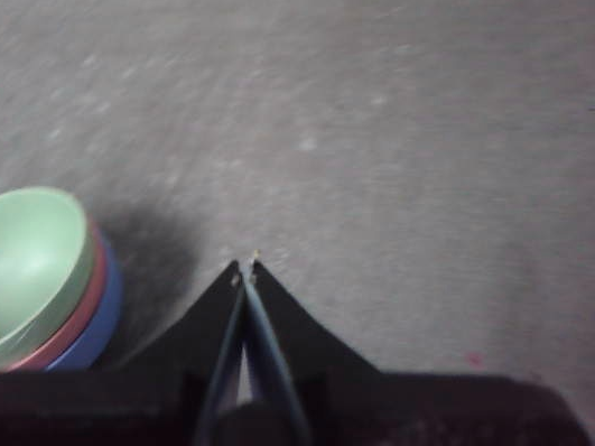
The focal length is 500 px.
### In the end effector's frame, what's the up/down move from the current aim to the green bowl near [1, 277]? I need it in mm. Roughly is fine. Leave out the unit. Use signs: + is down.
+165

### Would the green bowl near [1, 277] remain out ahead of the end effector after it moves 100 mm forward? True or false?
True.

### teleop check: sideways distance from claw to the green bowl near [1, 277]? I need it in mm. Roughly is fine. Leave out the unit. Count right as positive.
-207

